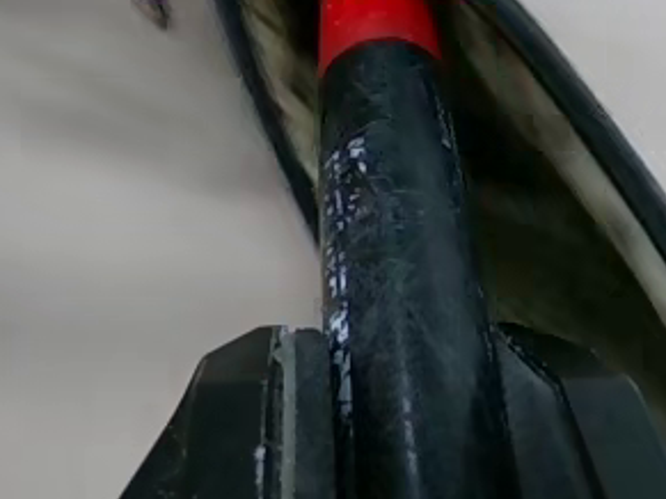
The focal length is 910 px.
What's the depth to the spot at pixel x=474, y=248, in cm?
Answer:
Estimated at 9.5 centimetres.
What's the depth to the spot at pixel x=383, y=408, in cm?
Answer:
Estimated at 7.6 centimetres.
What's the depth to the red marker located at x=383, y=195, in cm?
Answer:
Estimated at 9.7 centimetres.
